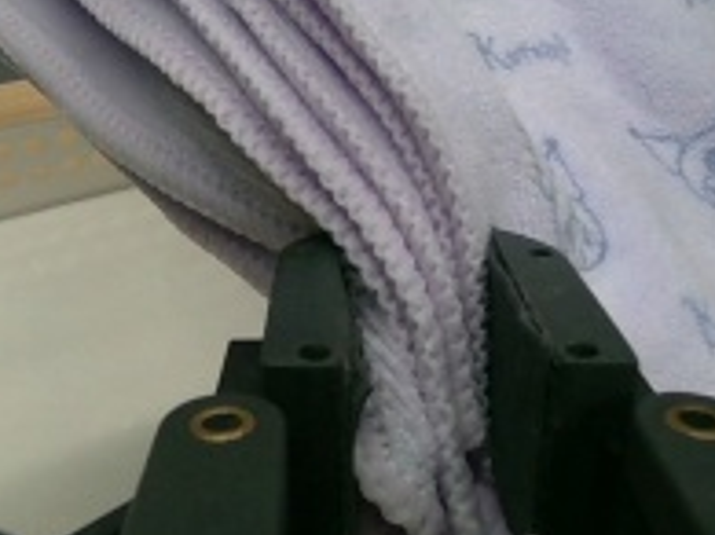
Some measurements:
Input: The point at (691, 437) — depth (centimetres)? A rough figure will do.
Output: Depth: 7 centimetres.
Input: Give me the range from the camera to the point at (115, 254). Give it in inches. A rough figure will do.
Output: The depth is 14 inches.
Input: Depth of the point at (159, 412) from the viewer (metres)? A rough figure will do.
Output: The point at (159, 412) sits about 0.31 metres away.
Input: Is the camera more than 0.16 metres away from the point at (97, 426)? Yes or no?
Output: Yes.
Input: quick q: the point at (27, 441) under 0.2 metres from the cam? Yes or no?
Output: No.
